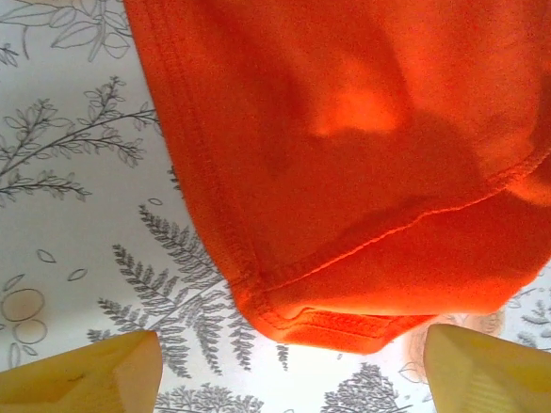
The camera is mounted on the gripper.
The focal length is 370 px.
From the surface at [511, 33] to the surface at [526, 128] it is 4.7 cm.
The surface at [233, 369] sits 15.6 cm from the camera.
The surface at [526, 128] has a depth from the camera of 16.4 cm.
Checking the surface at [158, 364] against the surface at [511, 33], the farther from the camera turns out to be the surface at [511, 33].
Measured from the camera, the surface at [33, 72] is 13.4 cm away.
